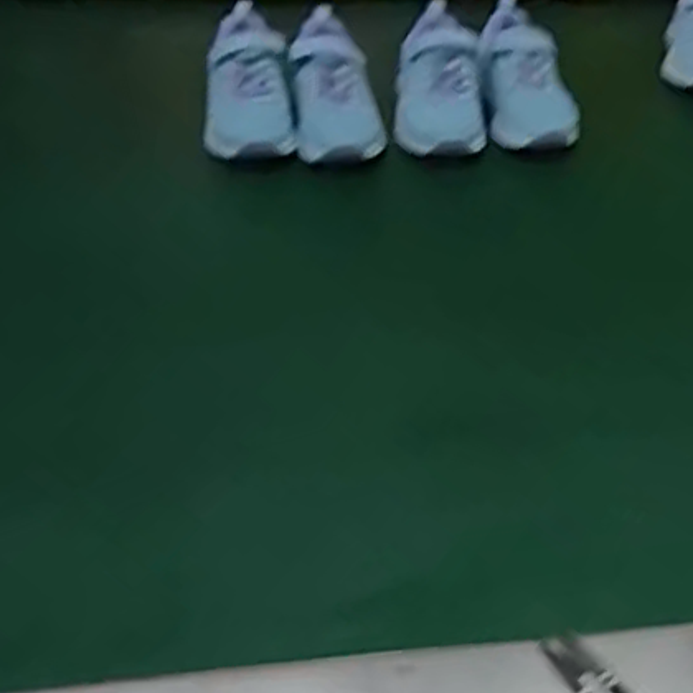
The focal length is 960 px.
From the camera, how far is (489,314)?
83.9 cm

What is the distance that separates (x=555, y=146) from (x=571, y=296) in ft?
0.444

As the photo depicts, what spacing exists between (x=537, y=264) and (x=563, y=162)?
9.6 cm

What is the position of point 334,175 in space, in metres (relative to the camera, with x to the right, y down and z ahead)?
(-0.009, -0.146, 0.856)

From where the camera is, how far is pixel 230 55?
0.874 metres

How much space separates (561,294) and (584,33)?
0.359m

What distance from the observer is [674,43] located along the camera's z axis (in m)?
0.974

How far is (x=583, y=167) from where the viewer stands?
2.802 ft

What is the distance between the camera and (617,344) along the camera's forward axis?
812 millimetres

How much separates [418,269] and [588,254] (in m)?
0.148

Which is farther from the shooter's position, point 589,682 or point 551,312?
point 551,312

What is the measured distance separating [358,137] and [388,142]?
3.0 centimetres

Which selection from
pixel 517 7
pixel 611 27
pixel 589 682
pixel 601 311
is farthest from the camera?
pixel 611 27

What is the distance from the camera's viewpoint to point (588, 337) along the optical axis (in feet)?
2.682

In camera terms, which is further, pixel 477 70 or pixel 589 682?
pixel 477 70

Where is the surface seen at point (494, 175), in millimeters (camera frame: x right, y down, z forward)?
(132, -150, 861)

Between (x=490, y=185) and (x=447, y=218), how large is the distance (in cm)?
4.8

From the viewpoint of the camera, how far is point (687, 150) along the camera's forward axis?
866mm

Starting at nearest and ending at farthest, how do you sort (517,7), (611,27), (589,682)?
(589,682), (517,7), (611,27)

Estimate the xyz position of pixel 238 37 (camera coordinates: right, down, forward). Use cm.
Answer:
(-9.2, -26.8, 88.9)

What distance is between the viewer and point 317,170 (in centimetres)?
85.3

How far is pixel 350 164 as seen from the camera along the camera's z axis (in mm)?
853

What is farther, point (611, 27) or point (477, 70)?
point (611, 27)
